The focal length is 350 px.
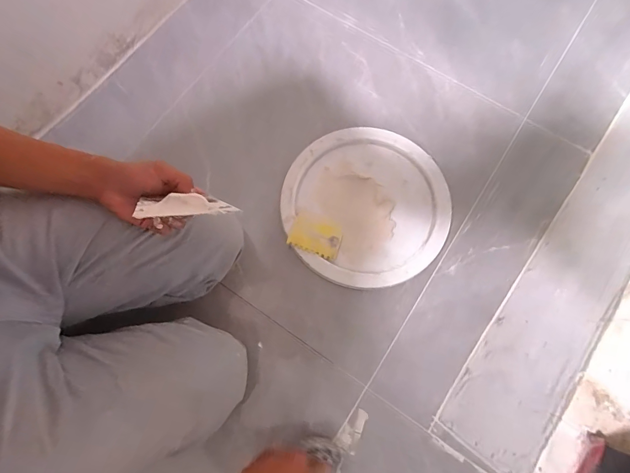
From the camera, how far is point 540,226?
0.629 metres

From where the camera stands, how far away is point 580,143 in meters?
0.665

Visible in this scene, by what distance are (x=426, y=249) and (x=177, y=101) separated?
58.6cm

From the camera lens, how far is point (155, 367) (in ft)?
1.372

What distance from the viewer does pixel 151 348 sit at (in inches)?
17.05

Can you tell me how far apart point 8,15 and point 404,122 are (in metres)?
0.688

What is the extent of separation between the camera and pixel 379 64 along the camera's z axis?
0.724 m

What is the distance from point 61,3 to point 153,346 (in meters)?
0.592

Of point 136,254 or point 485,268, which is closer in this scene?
point 136,254

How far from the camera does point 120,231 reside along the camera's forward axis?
1.511ft

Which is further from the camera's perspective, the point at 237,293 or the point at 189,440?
the point at 237,293

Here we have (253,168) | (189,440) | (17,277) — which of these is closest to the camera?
(17,277)

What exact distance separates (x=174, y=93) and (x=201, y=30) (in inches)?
7.27

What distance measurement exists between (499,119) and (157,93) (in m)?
0.700

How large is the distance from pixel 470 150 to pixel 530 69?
29.9 cm

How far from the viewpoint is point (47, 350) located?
37.3 centimetres

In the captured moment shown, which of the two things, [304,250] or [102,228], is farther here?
[304,250]

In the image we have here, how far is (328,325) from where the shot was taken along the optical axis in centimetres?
59.0

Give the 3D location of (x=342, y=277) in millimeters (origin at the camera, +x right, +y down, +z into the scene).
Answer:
(47, 71, 594)

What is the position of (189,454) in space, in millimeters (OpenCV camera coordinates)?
(-179, 311, 495)

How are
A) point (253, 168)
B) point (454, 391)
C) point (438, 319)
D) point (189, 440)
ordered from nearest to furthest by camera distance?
point (189, 440)
point (454, 391)
point (438, 319)
point (253, 168)

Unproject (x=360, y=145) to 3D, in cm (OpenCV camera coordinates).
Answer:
(8.6, -17.4, 66.1)

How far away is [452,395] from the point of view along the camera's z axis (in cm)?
54.4
